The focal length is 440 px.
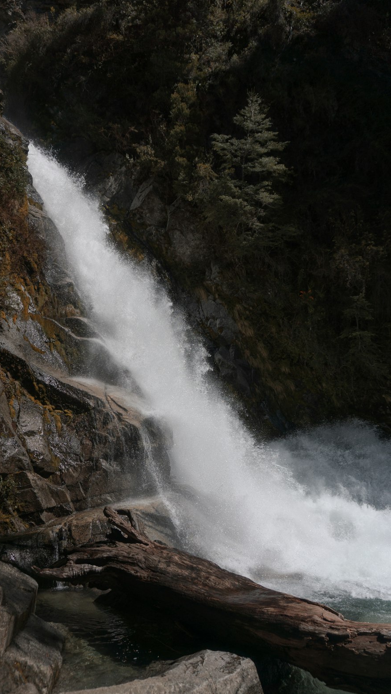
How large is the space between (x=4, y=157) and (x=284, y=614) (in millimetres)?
9747

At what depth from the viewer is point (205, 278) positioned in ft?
39.2

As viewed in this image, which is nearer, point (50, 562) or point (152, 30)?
point (50, 562)

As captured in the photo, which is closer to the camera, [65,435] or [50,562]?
[50,562]

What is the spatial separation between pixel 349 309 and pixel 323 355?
1.41m

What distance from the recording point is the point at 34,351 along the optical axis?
7841 millimetres

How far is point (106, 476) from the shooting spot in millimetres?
7341

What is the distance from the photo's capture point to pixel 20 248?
8.52 metres

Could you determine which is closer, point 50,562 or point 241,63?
point 50,562

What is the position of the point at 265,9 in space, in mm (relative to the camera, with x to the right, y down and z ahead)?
(2112, -10213, 13368)

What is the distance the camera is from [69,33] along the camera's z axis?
15078mm

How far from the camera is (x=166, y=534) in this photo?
6596mm

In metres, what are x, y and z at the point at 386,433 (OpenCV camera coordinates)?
(4.41, 2.00, 10.14)

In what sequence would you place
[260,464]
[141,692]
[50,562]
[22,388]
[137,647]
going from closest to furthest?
[141,692], [137,647], [50,562], [22,388], [260,464]

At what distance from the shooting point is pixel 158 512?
6964mm

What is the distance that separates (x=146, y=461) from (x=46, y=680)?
4.53 meters

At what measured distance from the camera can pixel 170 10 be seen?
13.6m

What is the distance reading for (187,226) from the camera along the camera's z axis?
39.4 feet

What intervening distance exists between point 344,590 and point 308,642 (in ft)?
8.72

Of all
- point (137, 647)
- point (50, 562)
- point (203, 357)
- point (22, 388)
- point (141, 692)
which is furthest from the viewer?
point (203, 357)

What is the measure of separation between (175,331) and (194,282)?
1540mm

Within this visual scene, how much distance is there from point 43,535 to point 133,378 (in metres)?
4.14

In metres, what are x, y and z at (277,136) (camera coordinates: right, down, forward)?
(2.25, -5.76, 12.06)
